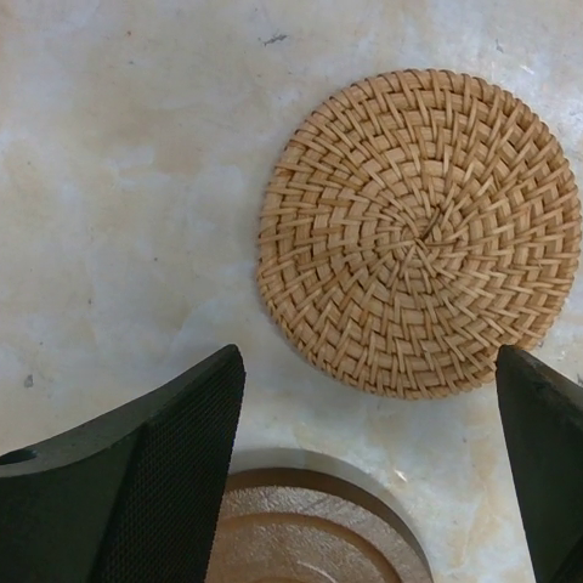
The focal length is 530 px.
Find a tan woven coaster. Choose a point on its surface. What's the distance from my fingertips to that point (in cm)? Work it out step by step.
Where the fingertips would meet: at (369, 359), depth ≈ 14.9 cm
Tan woven coaster: at (415, 270), depth ≈ 16.0 cm
Forward = object depth − fingertip depth = 16.0 − 14.9 = 1.1 cm
Right of the fingertips ≈ 1.4 cm
Down from the fingertips ≈ -2.6 cm
Total distance = √(forward² + right² + down²) = √(1.1² + 1.4² + (-2.6)²) = 3.2 cm
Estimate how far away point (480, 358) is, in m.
0.164
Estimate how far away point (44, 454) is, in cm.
7.4
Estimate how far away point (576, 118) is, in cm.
16.0
